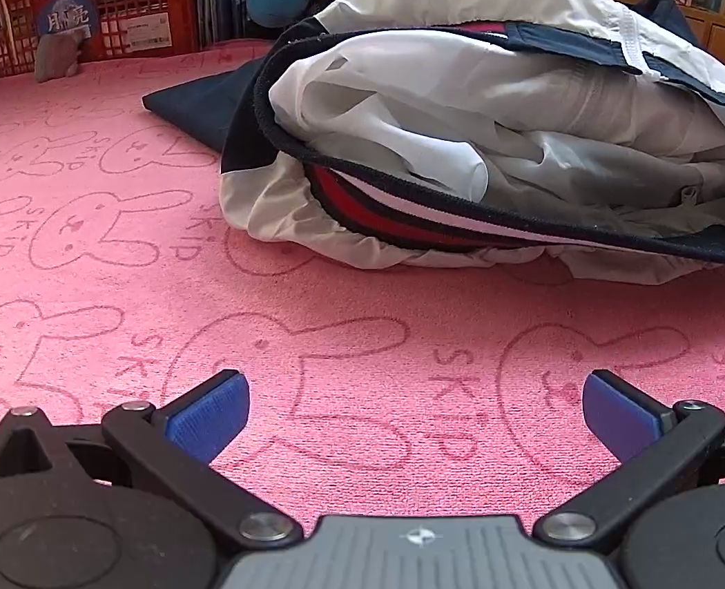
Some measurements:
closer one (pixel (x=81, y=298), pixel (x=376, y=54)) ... pixel (x=376, y=54)
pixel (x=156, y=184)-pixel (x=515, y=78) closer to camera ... pixel (x=515, y=78)
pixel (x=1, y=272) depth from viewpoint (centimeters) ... 25.8
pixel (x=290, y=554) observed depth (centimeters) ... 5.8
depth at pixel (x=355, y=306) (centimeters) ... 23.6
